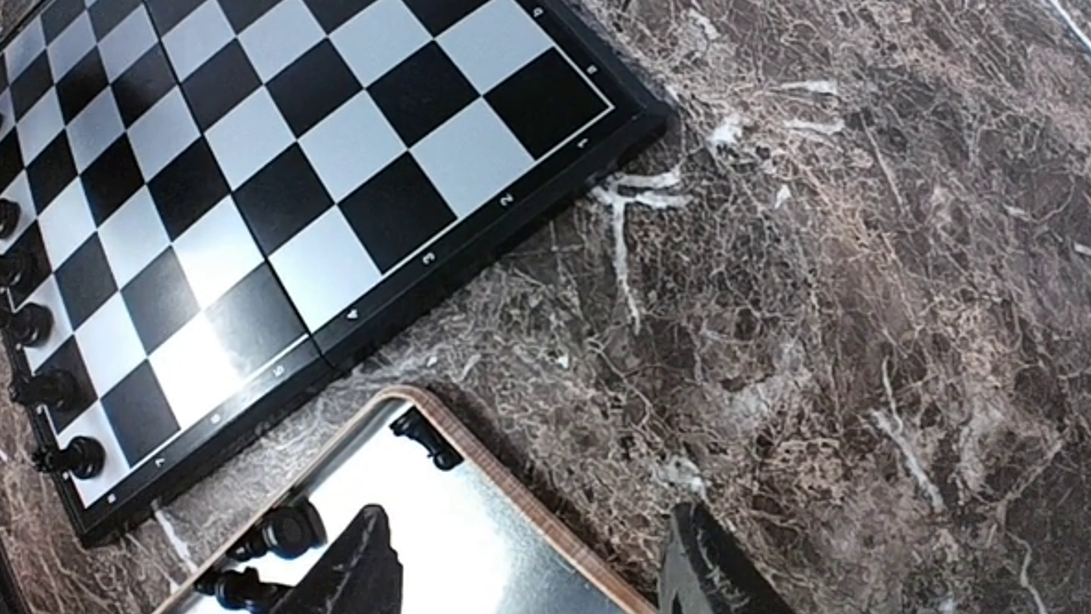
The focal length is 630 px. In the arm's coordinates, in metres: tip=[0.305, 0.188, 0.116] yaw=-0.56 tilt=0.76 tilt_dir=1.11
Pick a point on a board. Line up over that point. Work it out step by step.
Board: pixel (300, 100)
Spot straight below the gripper: (562, 472)
Gap right in the picture ≈ -0.096 m
Gap up in the picture ≈ 0.131 m
Picture right, in the arm's axes = (cos(yaw), sin(yaw)) = (cos(-0.56), sin(-0.56)) = (0.847, -0.531)
Picture up, in the arm's axes = (-sin(yaw), cos(yaw)) = (0.531, 0.847)
Move = gap right · picture right + gap up · picture up = -0.096 · (0.847, -0.531) + 0.131 · (0.531, 0.847) = (-0.012, 0.162) m
Target = tip + move = (0.305, 0.188) + (-0.012, 0.162) = (0.293, 0.350) m
Distance to move = √((-0.012)² + 0.162²) = 0.162 m
Lined up before moving (within 0.02 m)? 0.162 ≥ 0.02, so no
